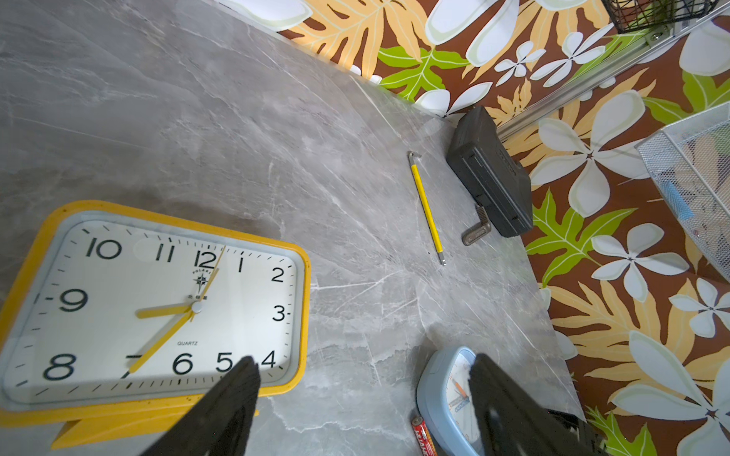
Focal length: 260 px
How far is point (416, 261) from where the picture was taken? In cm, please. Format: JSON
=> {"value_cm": 36.7}
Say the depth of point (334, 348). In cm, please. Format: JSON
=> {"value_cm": 24.7}
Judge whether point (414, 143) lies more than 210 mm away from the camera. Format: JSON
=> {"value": true}
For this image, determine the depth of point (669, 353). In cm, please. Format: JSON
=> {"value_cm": 52.0}
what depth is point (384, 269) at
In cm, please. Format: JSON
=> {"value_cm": 32.1}
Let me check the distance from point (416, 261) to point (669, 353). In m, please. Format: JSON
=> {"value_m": 0.587}
